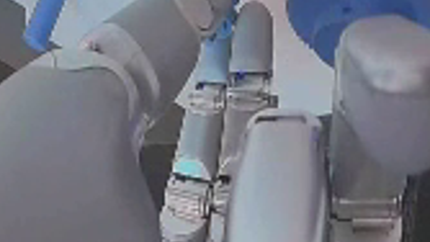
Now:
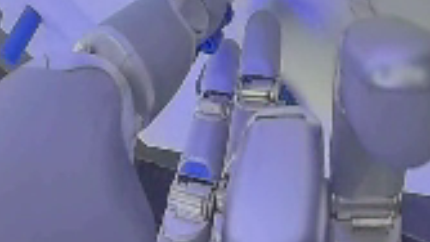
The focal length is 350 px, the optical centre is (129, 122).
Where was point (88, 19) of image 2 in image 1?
out of view
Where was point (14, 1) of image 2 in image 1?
out of view
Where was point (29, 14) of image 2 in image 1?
out of view
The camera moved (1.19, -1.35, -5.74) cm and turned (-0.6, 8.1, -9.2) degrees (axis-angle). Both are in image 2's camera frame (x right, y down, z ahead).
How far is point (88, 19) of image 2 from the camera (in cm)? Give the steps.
In image 1: out of view, so can't triangulate
Depth: about 23.5 cm
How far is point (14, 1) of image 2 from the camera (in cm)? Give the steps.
In image 1: out of view, so can't triangulate
Depth: about 29.7 cm
